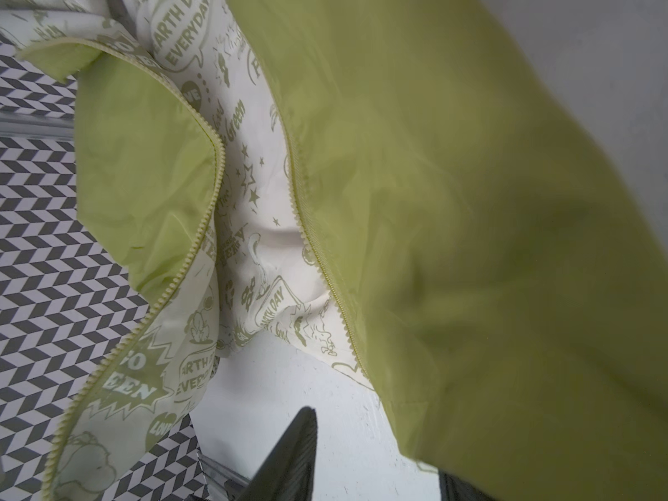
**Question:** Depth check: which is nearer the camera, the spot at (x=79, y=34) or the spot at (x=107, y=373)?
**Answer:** the spot at (x=107, y=373)

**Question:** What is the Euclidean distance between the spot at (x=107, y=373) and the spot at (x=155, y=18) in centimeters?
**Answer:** approximately 25.5cm

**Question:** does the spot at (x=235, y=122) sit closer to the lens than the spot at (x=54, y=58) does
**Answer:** yes

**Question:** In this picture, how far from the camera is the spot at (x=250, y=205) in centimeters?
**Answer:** approximately 23.0cm

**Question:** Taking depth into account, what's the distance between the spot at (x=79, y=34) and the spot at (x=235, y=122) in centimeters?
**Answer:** approximately 14.0cm

